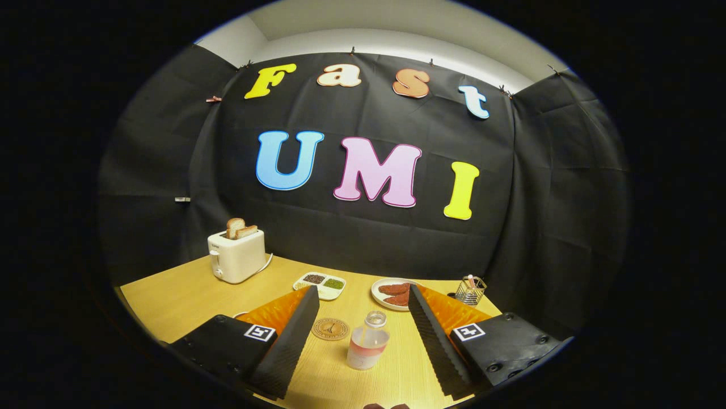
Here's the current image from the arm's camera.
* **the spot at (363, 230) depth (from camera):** 76.3 cm.
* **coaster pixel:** (330, 328)
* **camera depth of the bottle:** 21.8 cm.
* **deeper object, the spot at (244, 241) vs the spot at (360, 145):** The spot at (360, 145).
